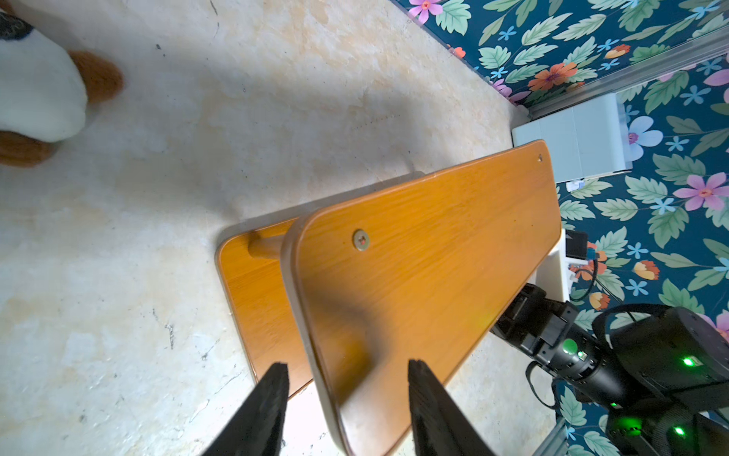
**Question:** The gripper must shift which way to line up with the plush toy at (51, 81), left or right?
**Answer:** left

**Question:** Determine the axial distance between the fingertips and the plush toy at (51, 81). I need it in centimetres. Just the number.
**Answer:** 9.2

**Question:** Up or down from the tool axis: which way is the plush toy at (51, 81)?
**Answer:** up

